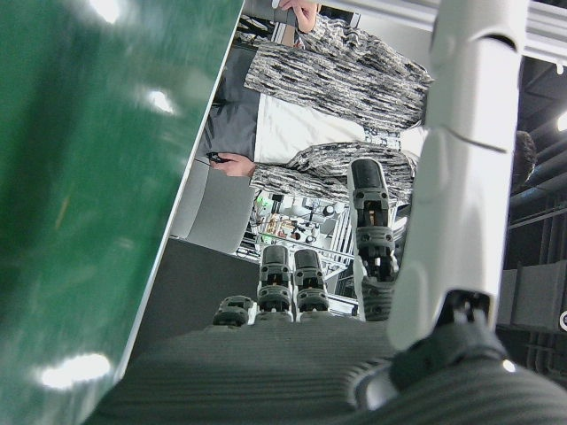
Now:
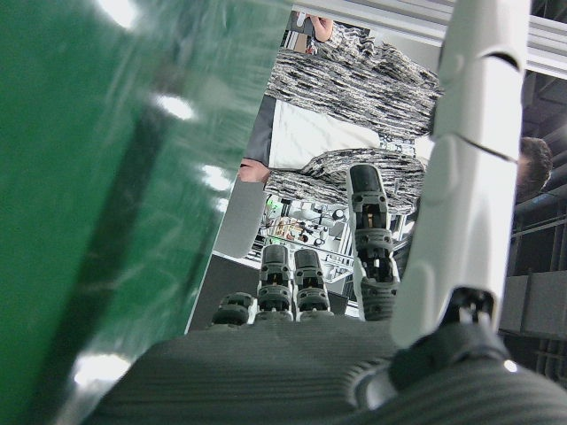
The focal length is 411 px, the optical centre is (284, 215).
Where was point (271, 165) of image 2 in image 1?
[256, 159]
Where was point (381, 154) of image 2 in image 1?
[366, 148]
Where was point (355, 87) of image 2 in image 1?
[340, 80]
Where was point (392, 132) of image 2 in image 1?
[378, 125]
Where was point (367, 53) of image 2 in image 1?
[351, 45]
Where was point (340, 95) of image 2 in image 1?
[325, 88]
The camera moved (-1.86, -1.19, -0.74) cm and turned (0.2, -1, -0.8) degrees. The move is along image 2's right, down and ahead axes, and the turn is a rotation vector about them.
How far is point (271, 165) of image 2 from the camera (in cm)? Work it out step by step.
In image 1: (256, 159)
Lens distortion: small
Without the rotation = (256, 159) rotated by (-0.2, 1, 0.8) degrees = (264, 160)
Shift in x = 264 - 271 = -7 px, too small to triangulate
Depth by eye ≈ 118.0 cm
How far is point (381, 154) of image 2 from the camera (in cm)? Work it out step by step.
In image 1: (366, 148)
Lens distortion: small
Without the rotation = (366, 148) rotated by (-0.2, 1, 0.8) degrees = (374, 150)
Shift in x = 374 - 381 = -7 px, too small to triangulate
Depth by eye ≈ 119.2 cm
